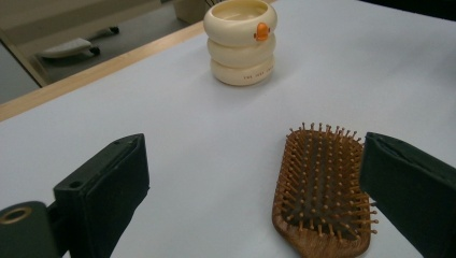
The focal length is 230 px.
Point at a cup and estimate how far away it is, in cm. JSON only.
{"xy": [240, 23], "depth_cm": 29.1}
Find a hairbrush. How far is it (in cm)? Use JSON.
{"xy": [322, 212], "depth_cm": 19.5}
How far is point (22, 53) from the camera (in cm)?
112.0
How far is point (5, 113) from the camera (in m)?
0.399
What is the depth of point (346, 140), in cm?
24.8
